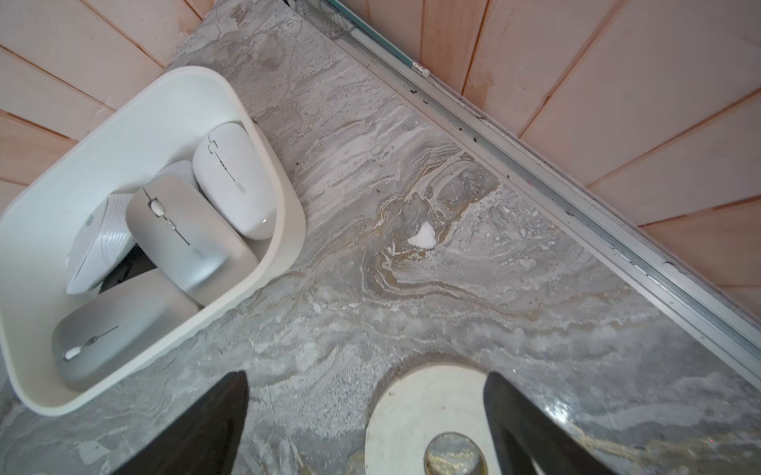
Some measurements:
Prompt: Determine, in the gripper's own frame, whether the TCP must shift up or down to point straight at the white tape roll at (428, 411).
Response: down

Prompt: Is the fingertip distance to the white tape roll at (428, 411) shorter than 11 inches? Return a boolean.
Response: true

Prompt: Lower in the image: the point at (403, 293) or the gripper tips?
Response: the gripper tips

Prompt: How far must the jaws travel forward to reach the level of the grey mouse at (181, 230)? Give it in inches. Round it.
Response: approximately 5 inches

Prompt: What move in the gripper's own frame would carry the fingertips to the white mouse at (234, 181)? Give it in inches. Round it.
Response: 4 inches left, 1 inch up, 6 inches forward

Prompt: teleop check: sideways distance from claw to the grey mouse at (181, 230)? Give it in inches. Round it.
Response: 6 inches left

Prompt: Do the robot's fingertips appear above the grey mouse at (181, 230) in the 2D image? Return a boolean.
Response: false

